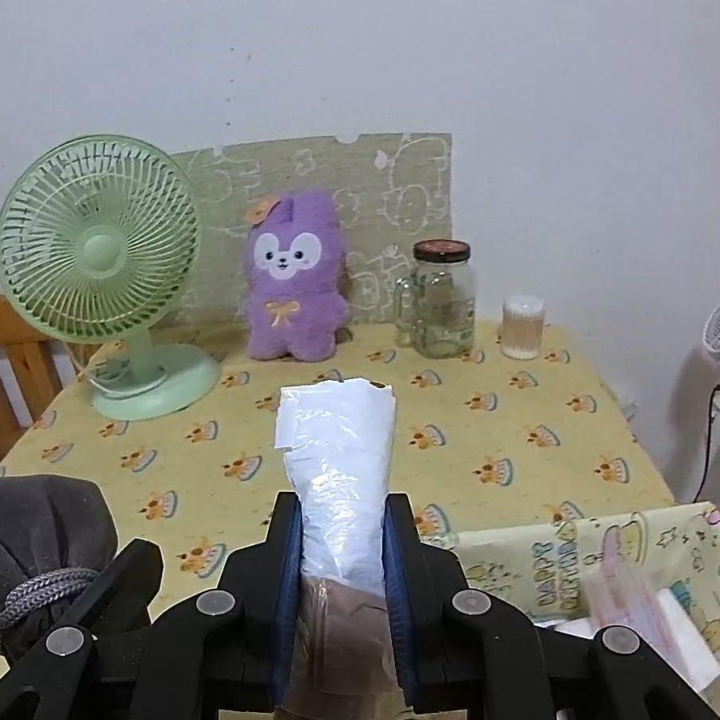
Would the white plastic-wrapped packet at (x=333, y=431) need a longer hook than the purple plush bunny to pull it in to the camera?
No.

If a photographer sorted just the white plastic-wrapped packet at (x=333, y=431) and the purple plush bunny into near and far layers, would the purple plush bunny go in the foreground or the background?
The background.

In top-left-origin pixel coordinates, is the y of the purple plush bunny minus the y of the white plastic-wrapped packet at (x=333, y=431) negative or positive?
Negative.

